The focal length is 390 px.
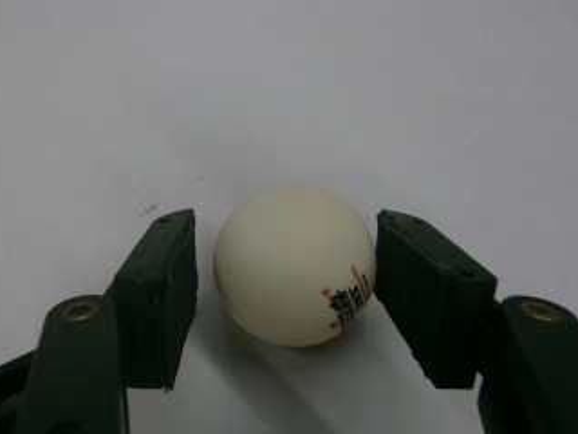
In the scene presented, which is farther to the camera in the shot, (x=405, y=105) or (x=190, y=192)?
(x=405, y=105)

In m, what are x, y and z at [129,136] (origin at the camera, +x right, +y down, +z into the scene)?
(-0.054, -0.027, 0.127)

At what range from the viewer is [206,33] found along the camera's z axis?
0.498ft

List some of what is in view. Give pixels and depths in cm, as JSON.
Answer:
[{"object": "cream-white ping-pong ball", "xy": [291, 263], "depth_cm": 7.5}]

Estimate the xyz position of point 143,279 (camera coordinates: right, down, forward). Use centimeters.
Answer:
(-2.4, 1.0, 6.3)

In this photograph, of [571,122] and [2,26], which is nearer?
[2,26]

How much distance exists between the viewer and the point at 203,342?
10.4 centimetres

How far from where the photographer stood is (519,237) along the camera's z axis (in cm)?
13.4

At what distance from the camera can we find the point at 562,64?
6.81 inches

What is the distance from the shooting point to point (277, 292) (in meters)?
0.075

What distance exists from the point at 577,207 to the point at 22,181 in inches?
7.21

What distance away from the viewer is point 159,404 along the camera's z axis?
0.316 feet

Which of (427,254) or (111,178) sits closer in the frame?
(427,254)

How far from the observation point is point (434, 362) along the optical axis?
0.243 feet

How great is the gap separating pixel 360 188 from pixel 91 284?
8.8cm

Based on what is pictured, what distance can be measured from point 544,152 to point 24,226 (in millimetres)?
178

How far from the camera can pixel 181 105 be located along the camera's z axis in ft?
0.445

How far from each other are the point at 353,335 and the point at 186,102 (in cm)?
9.5
